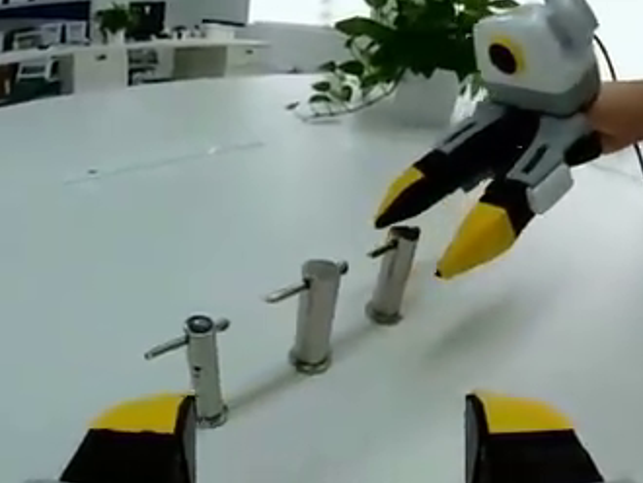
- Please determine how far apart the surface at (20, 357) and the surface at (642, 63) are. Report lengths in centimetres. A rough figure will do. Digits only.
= 259
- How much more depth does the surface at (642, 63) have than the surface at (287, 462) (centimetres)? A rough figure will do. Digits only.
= 141
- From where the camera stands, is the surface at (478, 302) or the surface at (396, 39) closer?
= surface at (478, 302)
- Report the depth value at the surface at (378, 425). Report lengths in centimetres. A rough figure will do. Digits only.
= 20
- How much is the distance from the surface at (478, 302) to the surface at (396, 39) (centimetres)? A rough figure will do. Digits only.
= 63
